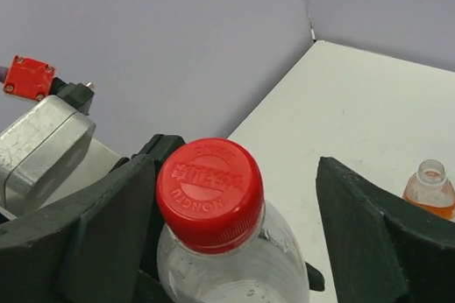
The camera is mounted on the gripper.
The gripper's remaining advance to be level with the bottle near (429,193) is 12.5 cm.
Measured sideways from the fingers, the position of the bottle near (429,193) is 21.6 cm right.
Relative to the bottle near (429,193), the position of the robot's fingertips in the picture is higher.
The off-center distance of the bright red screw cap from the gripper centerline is 0.7 cm left.
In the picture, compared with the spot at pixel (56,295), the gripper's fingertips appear higher.
